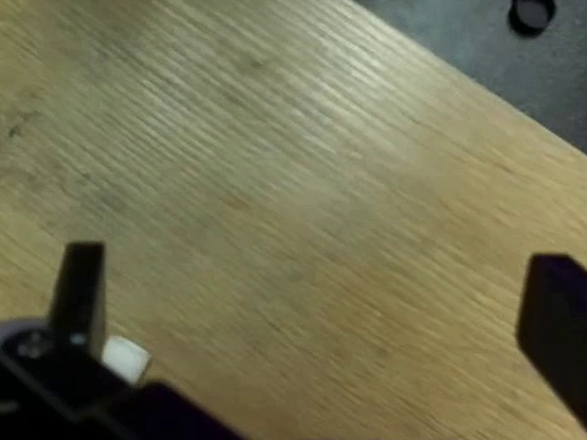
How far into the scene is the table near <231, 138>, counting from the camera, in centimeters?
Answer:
32.2 cm.
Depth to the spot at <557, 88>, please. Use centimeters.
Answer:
45.4 cm.
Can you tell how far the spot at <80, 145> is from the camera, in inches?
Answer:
12.4 in.
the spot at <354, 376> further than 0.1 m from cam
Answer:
Yes.
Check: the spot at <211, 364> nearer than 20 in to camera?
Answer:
Yes.
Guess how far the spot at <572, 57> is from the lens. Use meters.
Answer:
0.456 m.
